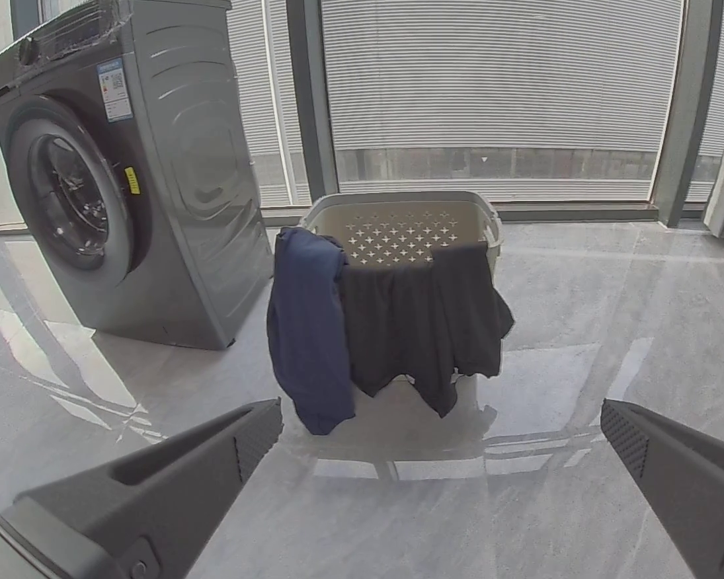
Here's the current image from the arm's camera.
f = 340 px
Does pixel <403, 125> appear closer to the camera than pixel <568, 263> in this picture? Format: JSON
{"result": false}
Determine whether pixel <310, 328> is located at a distance greater than 46 cm from the camera. Format: JSON
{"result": true}
What's the distance to pixel <609, 28> from the camera position, in cm? Format: JSON
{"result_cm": 82}
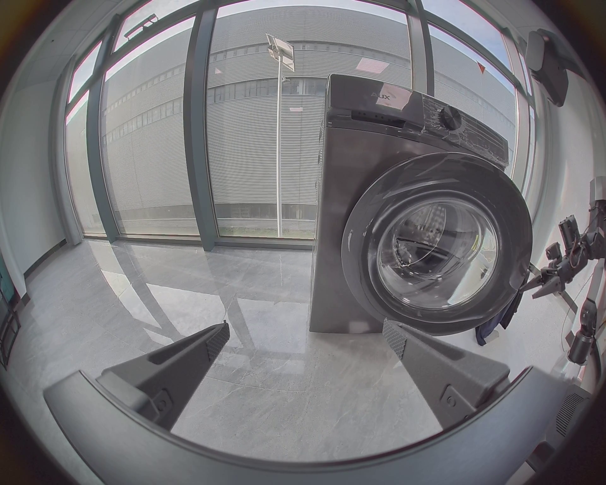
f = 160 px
Determine whether pixel <416, 142> is located at a distance greater than 70 cm from the camera. Format: JSON
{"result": false}
What's the distance to pixel <292, 198> from the camera position, in cm? Format: JSON
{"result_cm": 114}
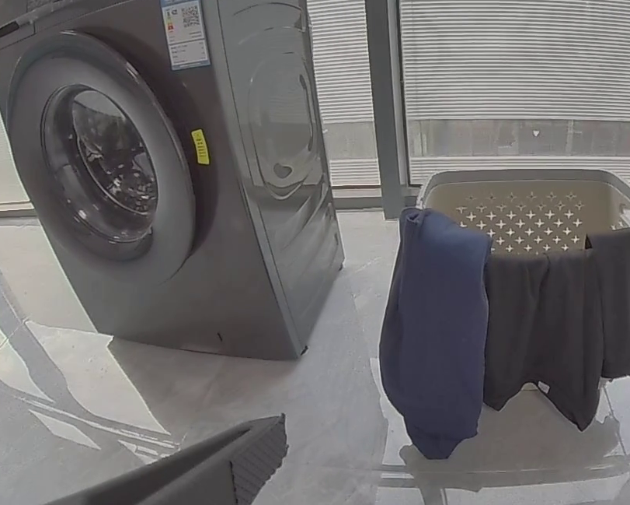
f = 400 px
Determine whether pixel <421, 120> is located at a distance greater than 100 cm from the camera. Format: JSON
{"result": true}
What's the distance to pixel <215, 128> from the camera position, in cm? Format: JSON
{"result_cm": 62}
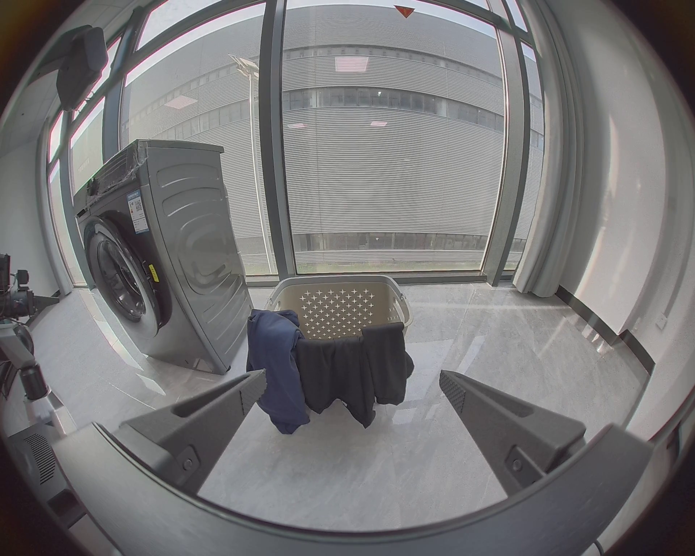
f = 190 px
Determine whether pixel <234, 229> is located at a distance greater than 200 cm from the camera. Format: JSON
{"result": false}
What's the distance to pixel <340, 284> from the camera position, in cm? Format: JSON
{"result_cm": 64}
